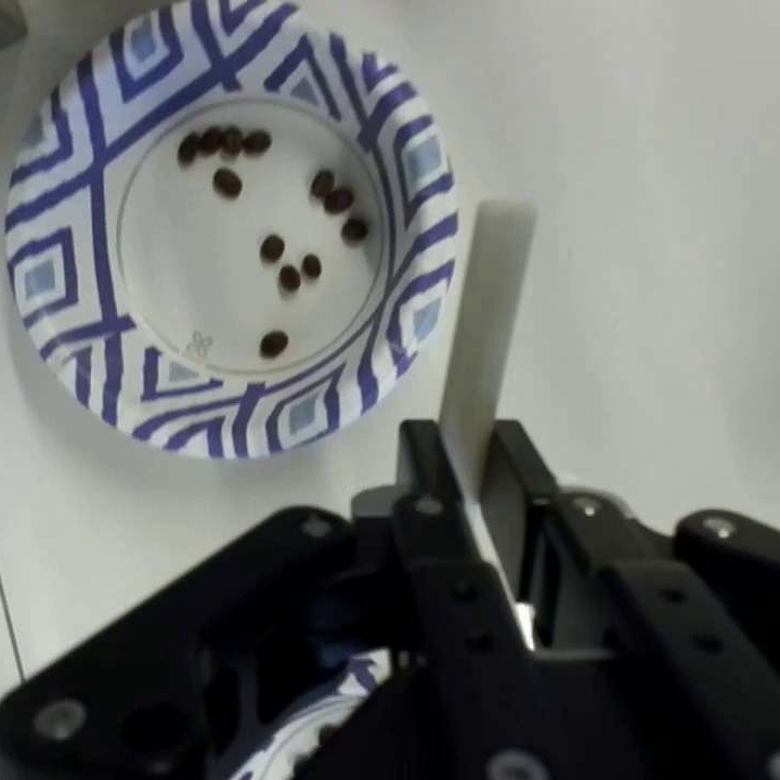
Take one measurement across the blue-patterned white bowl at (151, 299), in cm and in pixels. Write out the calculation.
Physical span ≈ 14.9 cm
Edge pixels: (37, 118), (421, 345)
Span in pixels = √((421 − 37)² + (345 − 118)²) = 446 px
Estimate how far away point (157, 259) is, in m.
0.296
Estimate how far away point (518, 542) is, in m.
0.141
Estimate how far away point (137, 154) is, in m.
0.291
